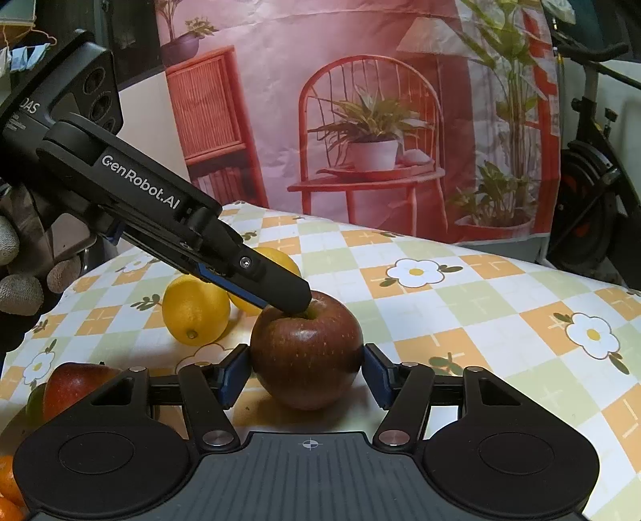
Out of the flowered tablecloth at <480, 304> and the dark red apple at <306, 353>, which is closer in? The dark red apple.
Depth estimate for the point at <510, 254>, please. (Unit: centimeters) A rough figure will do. About 91 cm.
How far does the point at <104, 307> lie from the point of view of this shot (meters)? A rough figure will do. About 0.31 m.
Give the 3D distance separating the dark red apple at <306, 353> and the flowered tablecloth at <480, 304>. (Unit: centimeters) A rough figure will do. About 17 cm.
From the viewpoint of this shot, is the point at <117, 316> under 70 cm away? Yes.
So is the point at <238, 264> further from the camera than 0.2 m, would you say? No.
